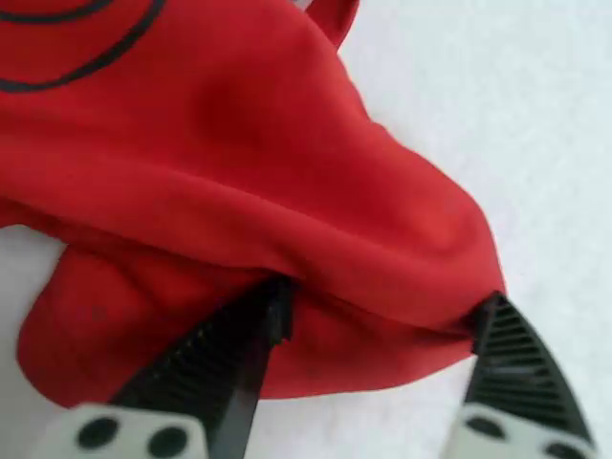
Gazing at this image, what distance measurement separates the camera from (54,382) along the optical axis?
129 mm

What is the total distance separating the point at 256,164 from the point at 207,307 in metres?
0.045

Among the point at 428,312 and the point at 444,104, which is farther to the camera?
the point at 444,104

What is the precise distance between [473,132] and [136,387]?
119 mm

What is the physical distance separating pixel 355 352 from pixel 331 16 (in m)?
0.102

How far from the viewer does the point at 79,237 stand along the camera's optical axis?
0.128 metres

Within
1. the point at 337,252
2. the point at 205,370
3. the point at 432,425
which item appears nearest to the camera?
the point at 205,370

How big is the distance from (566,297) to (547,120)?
5.7cm

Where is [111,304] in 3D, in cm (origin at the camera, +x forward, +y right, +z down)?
(12.8, -6.0, 2.2)

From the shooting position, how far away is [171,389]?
8.5 centimetres

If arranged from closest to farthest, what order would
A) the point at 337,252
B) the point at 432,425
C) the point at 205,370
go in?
1. the point at 205,370
2. the point at 337,252
3. the point at 432,425

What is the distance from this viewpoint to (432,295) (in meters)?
0.113

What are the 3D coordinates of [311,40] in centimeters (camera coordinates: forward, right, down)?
(12.0, -0.1, -5.3)

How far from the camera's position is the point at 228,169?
12.9cm

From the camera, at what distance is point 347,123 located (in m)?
0.121

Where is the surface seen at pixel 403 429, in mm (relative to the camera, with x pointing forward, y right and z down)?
(135, 27, 62)

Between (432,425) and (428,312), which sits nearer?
(428,312)

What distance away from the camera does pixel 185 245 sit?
121 mm

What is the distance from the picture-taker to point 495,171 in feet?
0.454

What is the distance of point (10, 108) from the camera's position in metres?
0.128

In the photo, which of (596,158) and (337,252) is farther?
(596,158)

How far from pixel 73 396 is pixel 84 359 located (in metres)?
0.012

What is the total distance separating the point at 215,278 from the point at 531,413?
3.40 inches
